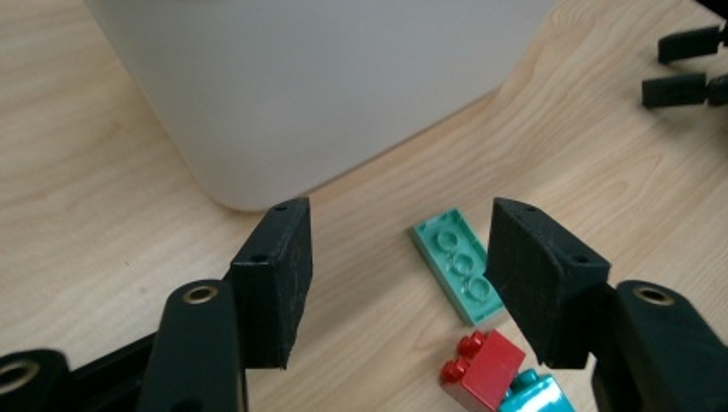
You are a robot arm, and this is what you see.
**Question:** Out of the teal brick at pixel [536, 395] and the flat mint-green plate at pixel [455, 265], which one is the farther away?
**Answer:** The flat mint-green plate

**Question:** Out of the spot at pixel [253, 354] and the red brick at pixel [481, 371], which one is the farther away?
**Answer:** The red brick at pixel [481, 371]

**Question:** Out of the white bin at pixel [328, 88] and the spot at pixel [466, 133], which one is the farther away?
**Answer:** The spot at pixel [466, 133]

